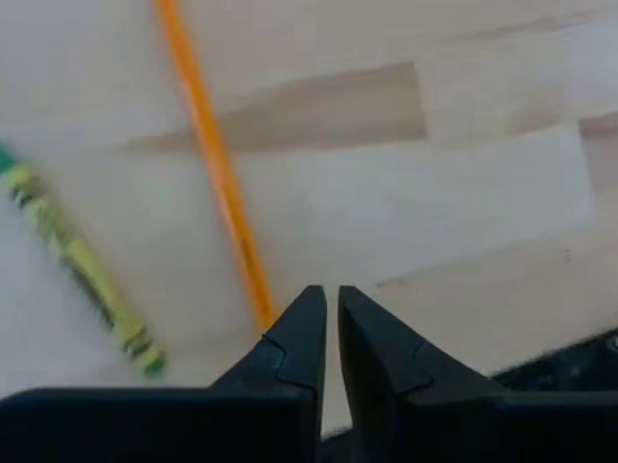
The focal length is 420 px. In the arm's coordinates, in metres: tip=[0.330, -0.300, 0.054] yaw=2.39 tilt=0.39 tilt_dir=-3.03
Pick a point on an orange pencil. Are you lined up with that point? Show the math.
Orange pencil: pixel (219, 165)
Going straight down, the gripper lands at: (290, 277)
Gap right in the picture ≈ -0.026 m
Gap up in the picture ≈ 0.043 m
Picture right, in the arm's axes = (cos(yaw), sin(yaw)) = (cos(2.39), sin(2.39)) = (-0.731, 0.683)
Picture up, in the arm's axes = (-sin(yaw), cos(yaw)) = (-0.683, -0.731)
Move = gap right · picture right + gap up · picture up = -0.026 · (-0.731, 0.683) + 0.043 · (-0.683, -0.731) = (-0.010, -0.049) m
New position = tip + move = (0.330, -0.300) + (-0.010, -0.049) = (0.320, -0.349) m
Distance to move = √((-0.010)² + (-0.049)²) = 0.050 m
Lined up (within 0.02 m)? 0.050 ≥ 0.02, so no
